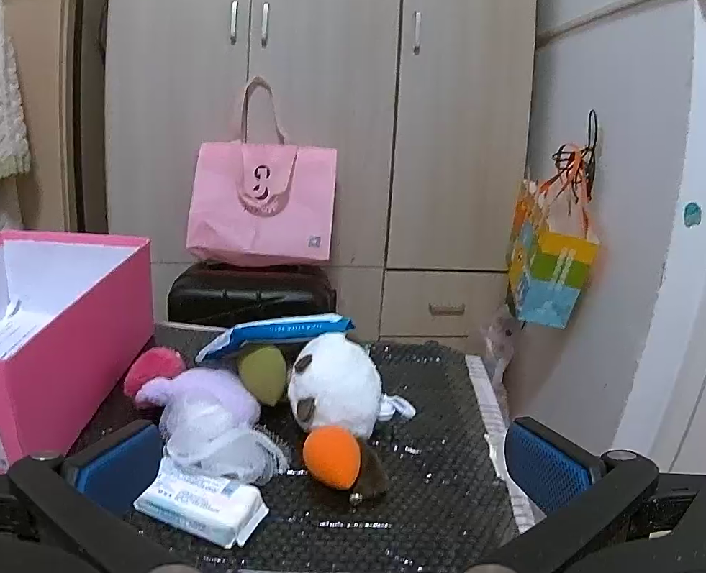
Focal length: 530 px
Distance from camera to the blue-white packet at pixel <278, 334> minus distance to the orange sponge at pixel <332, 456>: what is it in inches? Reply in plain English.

Relative to the orange sponge at pixel <332, 456>, the blue-white packet at pixel <278, 334> is further back by 3.3 in.

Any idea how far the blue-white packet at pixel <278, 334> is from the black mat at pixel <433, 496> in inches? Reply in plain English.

Straight-line distance, the blue-white packet at pixel <278, 334> to the black mat at pixel <433, 496>: 7.3 in.

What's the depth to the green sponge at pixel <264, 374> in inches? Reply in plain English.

Relative to the camera, the green sponge at pixel <264, 374> sits at a depth of 17.2 in.

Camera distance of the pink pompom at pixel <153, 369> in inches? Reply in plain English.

The depth at the pink pompom at pixel <153, 369> is 16.9 in.

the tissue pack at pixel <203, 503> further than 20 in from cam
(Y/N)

N

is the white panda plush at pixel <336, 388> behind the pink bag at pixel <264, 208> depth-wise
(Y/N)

N

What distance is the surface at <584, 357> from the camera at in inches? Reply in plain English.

Seen from the camera, the surface at <584, 357> lies at a depth of 38.0 in.

